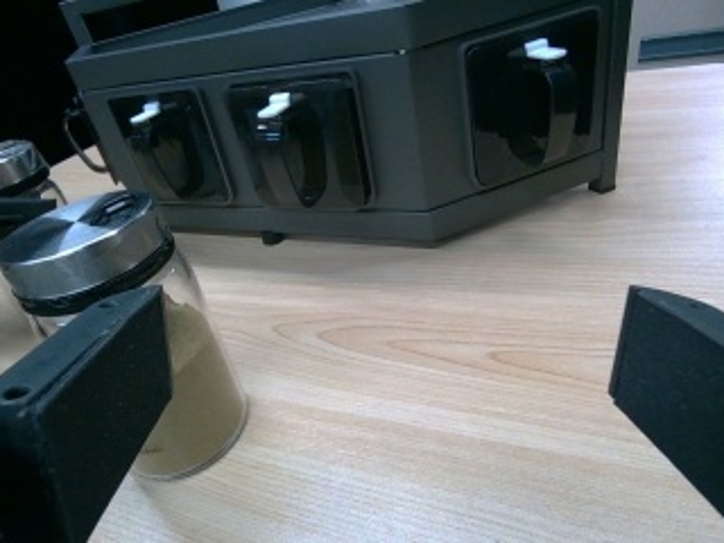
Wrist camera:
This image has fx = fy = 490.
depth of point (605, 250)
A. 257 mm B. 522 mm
A
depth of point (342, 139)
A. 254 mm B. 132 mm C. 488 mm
A
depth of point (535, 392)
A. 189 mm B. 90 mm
A
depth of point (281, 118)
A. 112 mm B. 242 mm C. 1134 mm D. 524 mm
B
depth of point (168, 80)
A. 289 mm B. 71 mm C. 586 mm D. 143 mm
A
